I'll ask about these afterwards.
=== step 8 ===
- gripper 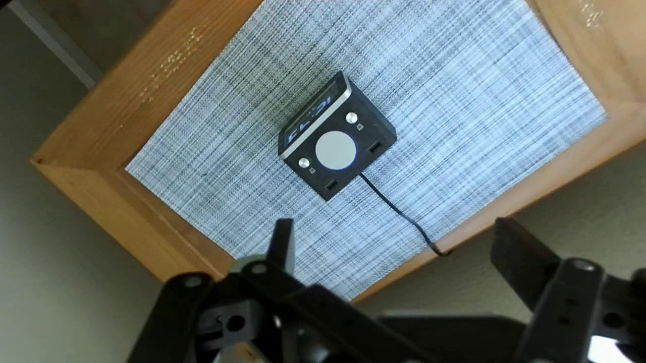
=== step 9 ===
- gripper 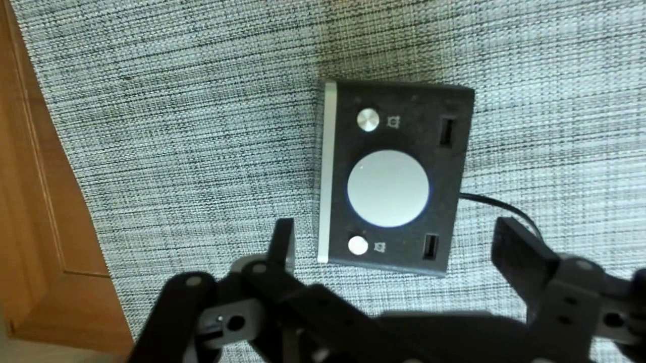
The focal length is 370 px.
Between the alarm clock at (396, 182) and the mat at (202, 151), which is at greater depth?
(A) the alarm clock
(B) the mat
B
